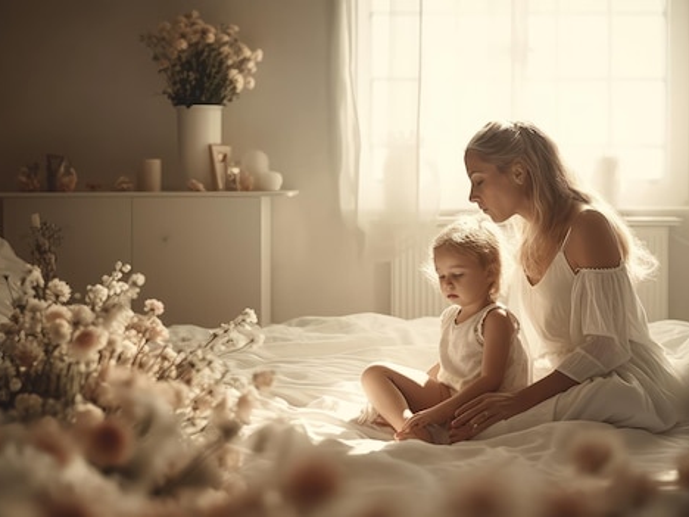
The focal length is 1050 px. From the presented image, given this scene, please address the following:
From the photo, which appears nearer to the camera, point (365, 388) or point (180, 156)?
point (365, 388)

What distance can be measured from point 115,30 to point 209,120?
735 millimetres

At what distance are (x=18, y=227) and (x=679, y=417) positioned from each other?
2.95m

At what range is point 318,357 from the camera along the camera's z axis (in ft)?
9.88

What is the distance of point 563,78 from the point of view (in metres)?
4.47

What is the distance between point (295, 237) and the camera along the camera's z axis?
4687 mm

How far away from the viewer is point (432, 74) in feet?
14.7

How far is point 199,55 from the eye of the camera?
14.0 feet

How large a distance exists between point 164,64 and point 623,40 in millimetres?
1952

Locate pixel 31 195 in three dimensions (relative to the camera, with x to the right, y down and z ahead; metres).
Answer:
(-1.25, -0.25, 4.24)

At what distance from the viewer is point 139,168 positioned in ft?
14.4

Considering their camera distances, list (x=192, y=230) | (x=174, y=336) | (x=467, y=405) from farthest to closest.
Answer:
(x=192, y=230), (x=174, y=336), (x=467, y=405)

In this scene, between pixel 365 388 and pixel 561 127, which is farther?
pixel 561 127

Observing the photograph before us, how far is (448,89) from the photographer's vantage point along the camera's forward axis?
4.47 meters

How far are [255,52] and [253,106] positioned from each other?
272mm

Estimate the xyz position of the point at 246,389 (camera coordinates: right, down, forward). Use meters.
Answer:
(-0.12, 0.16, 1.30)

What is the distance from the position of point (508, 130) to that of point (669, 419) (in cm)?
79

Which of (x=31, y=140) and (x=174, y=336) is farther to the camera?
(x=31, y=140)

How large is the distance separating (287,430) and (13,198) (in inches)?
117

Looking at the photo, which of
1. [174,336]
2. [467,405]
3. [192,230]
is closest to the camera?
[467,405]

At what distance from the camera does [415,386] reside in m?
2.38

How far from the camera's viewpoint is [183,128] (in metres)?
4.31

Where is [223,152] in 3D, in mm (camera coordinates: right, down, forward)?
(-498, -435, 4318)
